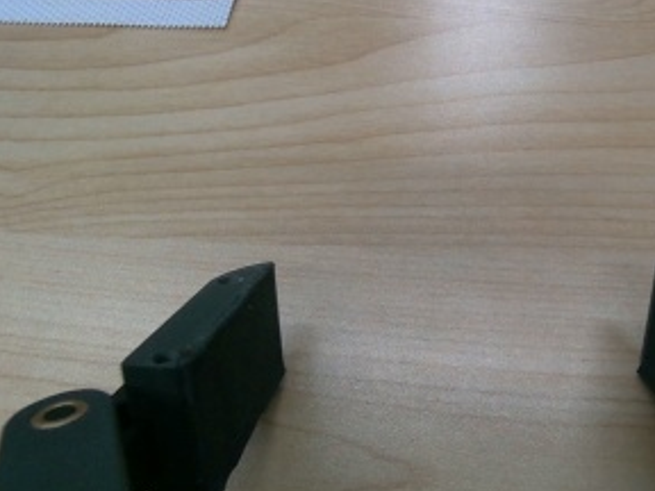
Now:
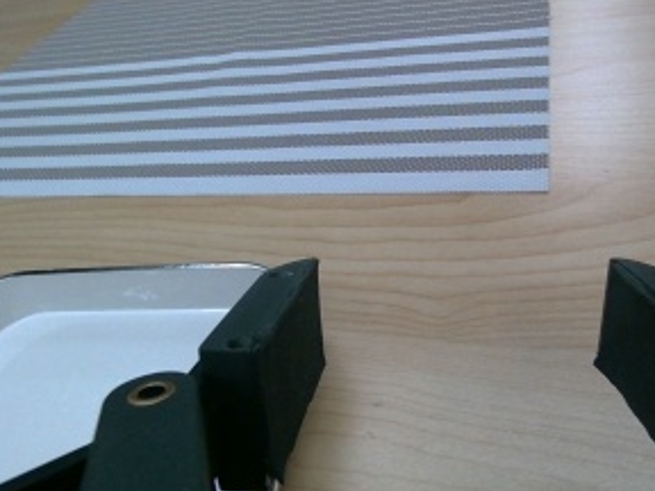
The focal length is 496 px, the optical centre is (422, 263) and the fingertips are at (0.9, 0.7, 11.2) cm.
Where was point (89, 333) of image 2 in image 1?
out of view
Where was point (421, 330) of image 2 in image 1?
out of view
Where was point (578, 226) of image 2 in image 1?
[251, 73]
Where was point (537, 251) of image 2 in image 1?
[183, 105]
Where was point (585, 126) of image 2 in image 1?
out of view
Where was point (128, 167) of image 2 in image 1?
out of view
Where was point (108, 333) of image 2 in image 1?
out of view
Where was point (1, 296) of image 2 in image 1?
out of view
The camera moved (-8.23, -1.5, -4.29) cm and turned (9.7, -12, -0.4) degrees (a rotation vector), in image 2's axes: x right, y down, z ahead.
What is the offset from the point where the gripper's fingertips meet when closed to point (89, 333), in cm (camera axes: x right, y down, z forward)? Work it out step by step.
In image 1: out of view, so can't triangulate
Estimated depth ≈ 20.2 cm
Right of the camera = (x - centre x) × depth / focal length = (89 - 422) × 20.2 / 496 = -13.6 cm
Down from the camera = (y - centre y) × depth / focal length = (333 - 263) × 20.2 / 496 = 2.9 cm
Offset = (right, down, depth) - fingertips = (-13.6, 2.9, 20.2) - (0.9, 0.7, 11.2) = (-14.5, 2.2, 9.0) cm
Between the fingers? no
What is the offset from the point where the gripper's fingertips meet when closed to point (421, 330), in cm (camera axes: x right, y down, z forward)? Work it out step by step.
In image 1: out of view, so can't triangulate
Estimated depth ≈ 18.4 cm
Right of the camera = (x - centre x) × depth / focal length = (421 - 422) × 18.4 / 496 = 0.0 cm
Down from the camera = (y - centre y) × depth / focal length = (330 - 263) × 18.4 / 496 = 2.5 cm
Offset = (right, down, depth) - fingertips = (0.0, 2.5, 18.4) - (0.9, 0.7, 11.2) = (-0.9, 1.8, 7.2) cm
Between the fingers? no
